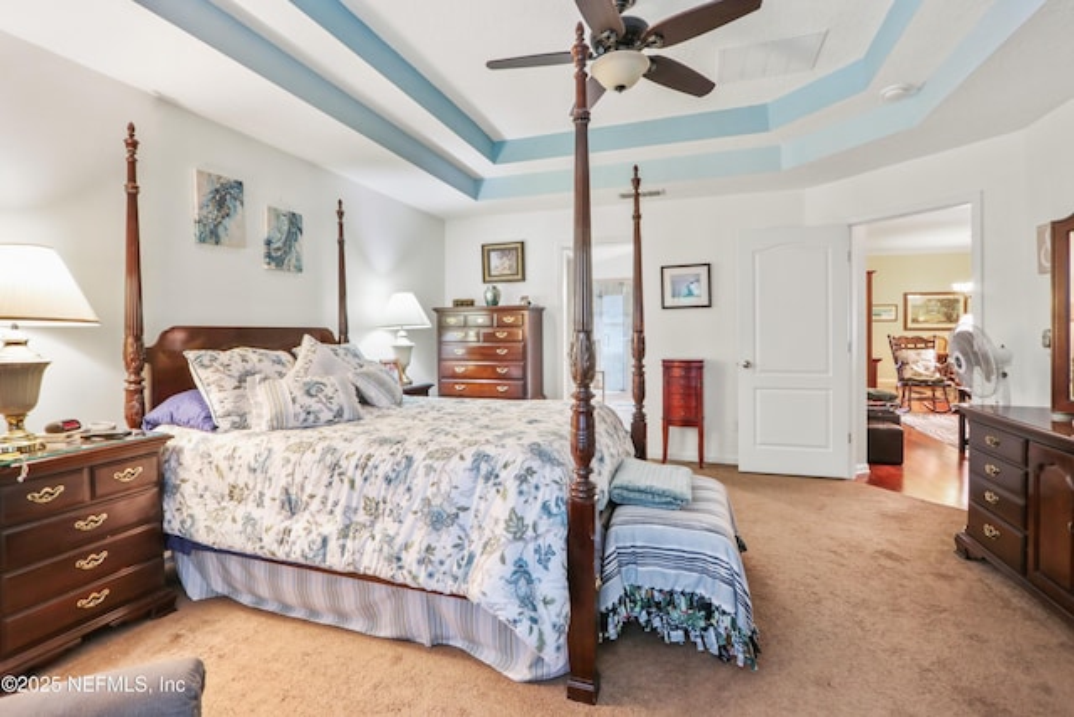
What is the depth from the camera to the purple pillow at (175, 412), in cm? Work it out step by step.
Edges: (142, 424), (215, 426)
Real size parallel to the image plane ≈ 35.0 cm
Size in pixels = √((215 - 142)² + (426 - 424)²) = 73 px
Focal length ≈ 530 px
Distance = focal length · real size / size in pixels = 530 · 35.0 / 73 = 254.1 cm
